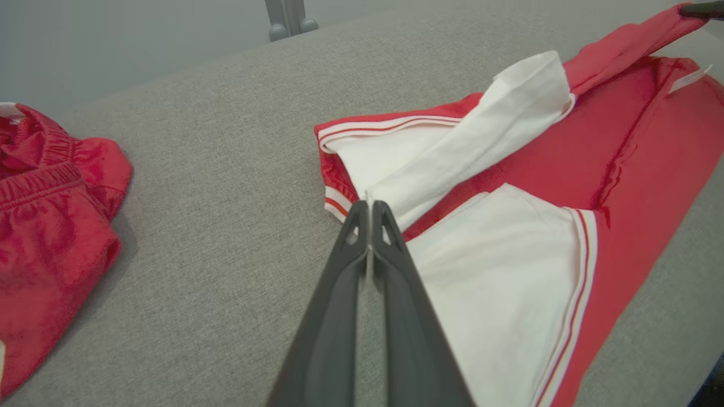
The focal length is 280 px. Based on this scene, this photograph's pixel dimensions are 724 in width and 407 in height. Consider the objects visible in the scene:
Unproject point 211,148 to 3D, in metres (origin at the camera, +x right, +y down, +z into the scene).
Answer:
(-0.125, -0.038, 0.229)

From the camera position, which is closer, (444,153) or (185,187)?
(444,153)

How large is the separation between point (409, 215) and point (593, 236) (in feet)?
0.446

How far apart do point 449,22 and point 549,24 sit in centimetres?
13.2

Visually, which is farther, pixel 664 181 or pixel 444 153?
pixel 664 181

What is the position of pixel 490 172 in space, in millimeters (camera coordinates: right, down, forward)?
(98, -16, 208)

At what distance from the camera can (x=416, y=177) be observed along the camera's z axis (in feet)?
0.479

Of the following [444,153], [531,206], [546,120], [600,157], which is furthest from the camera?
[600,157]

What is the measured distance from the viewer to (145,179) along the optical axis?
21.3 centimetres

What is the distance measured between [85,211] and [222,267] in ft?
0.284

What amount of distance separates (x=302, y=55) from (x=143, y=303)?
0.886ft

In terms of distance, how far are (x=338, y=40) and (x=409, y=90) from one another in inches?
4.79

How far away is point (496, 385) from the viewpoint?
13.8cm

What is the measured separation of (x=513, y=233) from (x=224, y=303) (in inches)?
7.40

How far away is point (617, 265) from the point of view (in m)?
0.179

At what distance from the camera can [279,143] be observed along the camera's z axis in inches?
9.07

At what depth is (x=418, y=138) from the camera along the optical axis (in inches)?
6.91

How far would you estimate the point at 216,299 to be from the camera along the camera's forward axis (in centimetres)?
16.8

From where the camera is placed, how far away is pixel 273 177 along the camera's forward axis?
21.2 cm

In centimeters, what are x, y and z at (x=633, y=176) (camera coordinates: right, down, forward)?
(21.6, -1.4, 21.1)

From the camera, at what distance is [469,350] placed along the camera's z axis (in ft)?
0.479

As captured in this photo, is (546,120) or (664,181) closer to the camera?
(546,120)

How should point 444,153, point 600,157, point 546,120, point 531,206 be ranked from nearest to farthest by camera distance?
point 444,153 < point 546,120 < point 531,206 < point 600,157
